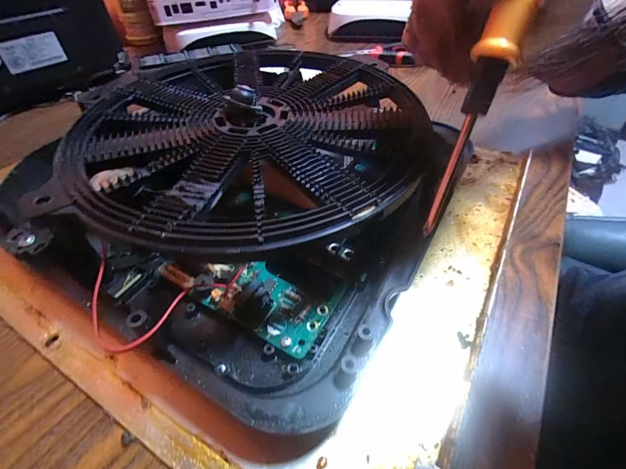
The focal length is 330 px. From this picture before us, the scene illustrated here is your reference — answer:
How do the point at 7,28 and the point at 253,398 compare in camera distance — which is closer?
the point at 253,398

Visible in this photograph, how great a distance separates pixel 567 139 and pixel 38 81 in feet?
1.903

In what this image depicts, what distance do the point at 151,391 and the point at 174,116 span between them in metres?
0.174

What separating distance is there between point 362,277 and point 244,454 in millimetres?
109

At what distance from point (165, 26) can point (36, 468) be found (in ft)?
1.718

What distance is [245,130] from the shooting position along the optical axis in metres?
0.211

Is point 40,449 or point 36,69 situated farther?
point 36,69

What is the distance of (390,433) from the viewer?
0.156 metres

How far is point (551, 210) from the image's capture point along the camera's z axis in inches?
10.21

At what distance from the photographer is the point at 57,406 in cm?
16.7

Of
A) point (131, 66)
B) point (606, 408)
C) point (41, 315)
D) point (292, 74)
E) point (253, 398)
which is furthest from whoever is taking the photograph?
point (131, 66)

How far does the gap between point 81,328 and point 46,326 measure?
0.073 feet

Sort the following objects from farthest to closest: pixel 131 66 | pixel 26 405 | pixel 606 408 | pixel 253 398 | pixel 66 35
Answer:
pixel 131 66
pixel 66 35
pixel 606 408
pixel 26 405
pixel 253 398

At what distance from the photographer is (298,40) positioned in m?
0.557

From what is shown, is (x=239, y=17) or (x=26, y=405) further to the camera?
(x=239, y=17)

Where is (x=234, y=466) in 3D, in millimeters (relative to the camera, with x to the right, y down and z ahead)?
(-34, 103, 145)

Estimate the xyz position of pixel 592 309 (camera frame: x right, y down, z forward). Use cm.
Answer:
(29.0, 7.9, 34.2)

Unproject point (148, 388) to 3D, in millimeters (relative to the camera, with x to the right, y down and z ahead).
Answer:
(-84, 79, 169)

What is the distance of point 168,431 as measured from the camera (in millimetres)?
156

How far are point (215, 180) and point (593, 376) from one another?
1.310 ft

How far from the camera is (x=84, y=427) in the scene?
160 mm

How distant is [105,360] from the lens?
0.179 meters

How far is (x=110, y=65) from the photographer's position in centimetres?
43.5
